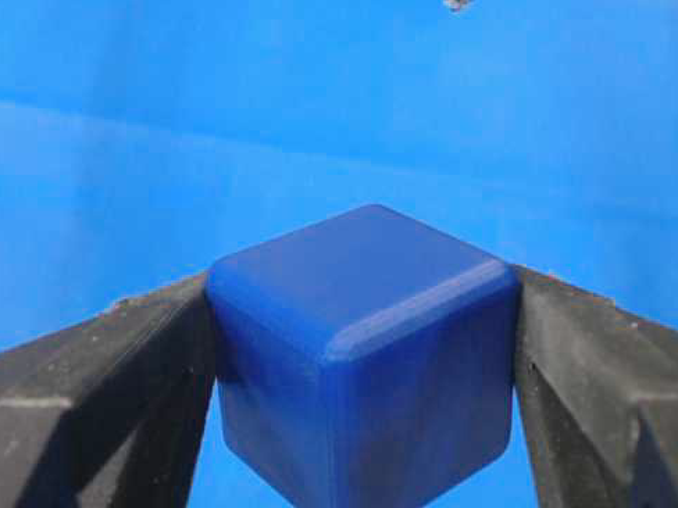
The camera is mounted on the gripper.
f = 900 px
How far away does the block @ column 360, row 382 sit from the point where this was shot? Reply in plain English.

The block @ column 360, row 382 appears at a camera distance of 13.1 cm.

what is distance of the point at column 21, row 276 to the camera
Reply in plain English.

Looking through the camera, the point at column 21, row 276 is about 46.4 cm away.

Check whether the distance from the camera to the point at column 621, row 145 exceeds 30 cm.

Yes.

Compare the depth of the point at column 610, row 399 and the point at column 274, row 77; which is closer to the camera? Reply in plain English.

Between the point at column 610, row 399 and the point at column 274, row 77, the one more in the foreground is the point at column 610, row 399.

